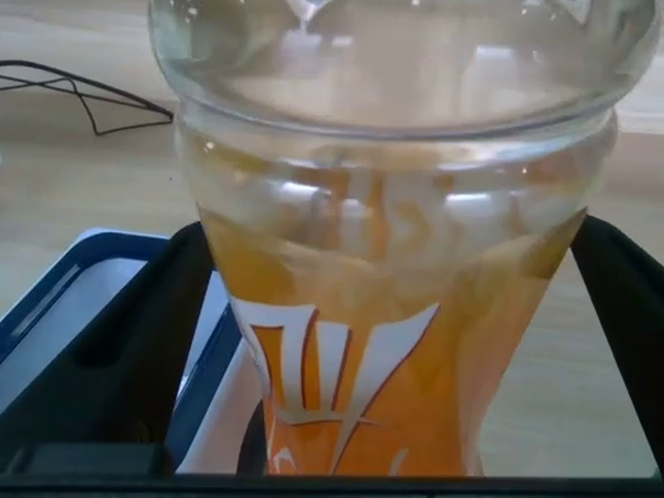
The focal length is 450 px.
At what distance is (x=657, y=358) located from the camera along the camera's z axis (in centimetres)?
8.4

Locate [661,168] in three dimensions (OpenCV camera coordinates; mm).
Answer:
(270, -66, 352)

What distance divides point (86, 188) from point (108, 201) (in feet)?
0.106

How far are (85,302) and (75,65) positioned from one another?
468 mm

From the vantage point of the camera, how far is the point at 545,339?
0.743ft

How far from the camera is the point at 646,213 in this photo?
0.307 meters

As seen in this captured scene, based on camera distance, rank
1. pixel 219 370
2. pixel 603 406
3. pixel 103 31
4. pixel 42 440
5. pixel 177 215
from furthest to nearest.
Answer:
pixel 103 31
pixel 177 215
pixel 603 406
pixel 219 370
pixel 42 440

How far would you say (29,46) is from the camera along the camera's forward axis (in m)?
0.526

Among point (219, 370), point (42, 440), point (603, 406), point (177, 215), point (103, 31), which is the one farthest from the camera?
point (103, 31)

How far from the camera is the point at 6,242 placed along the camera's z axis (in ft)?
1.030

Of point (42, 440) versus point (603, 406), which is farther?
point (603, 406)

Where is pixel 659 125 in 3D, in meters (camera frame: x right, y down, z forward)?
(0.299, -0.114, 0.394)

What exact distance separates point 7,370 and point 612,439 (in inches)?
8.93

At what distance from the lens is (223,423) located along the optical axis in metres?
0.130

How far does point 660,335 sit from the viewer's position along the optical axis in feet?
0.274

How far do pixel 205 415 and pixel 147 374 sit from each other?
51mm

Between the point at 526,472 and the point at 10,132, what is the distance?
1.723 feet

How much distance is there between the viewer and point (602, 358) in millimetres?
215

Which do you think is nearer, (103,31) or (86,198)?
(86,198)

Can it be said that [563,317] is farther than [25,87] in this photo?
No

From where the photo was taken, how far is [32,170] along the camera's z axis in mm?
396

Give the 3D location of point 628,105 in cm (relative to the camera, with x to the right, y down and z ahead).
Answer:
(26.9, -13.0, 39.2)

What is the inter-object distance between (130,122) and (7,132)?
115mm
